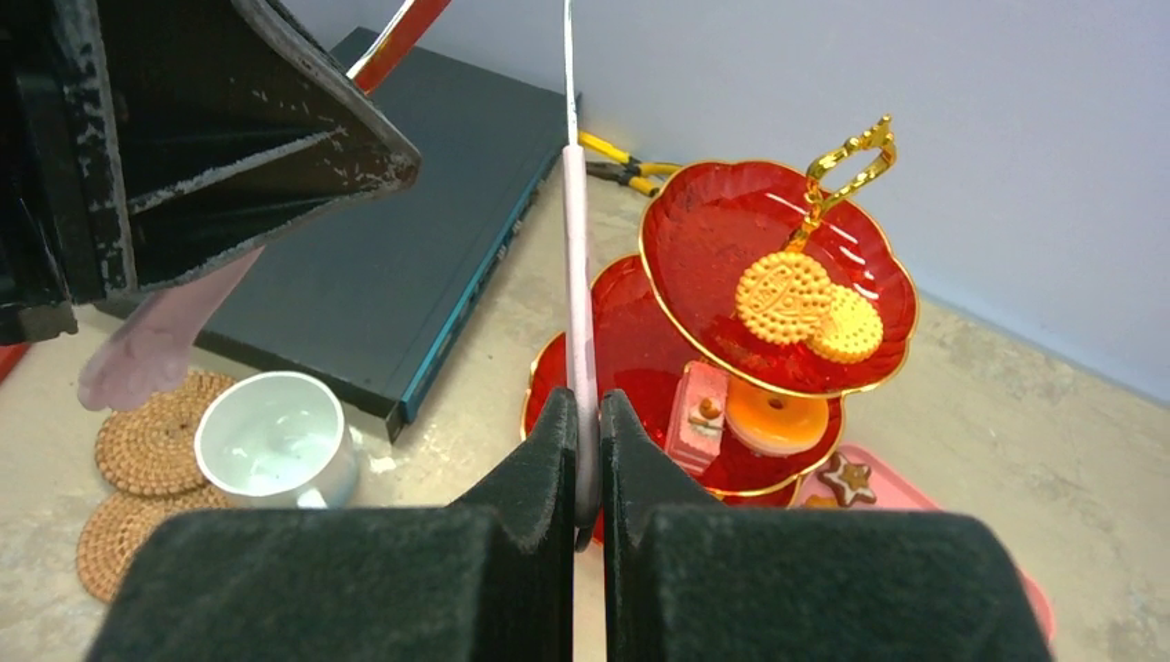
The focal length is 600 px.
**Please work out how wide the orange fish biscuit at (781, 293) is.**
roughly 1.9 inches

**The pink tray at (900, 490) or the orange fish biscuit at (781, 293), which one's closer?**
the orange fish biscuit

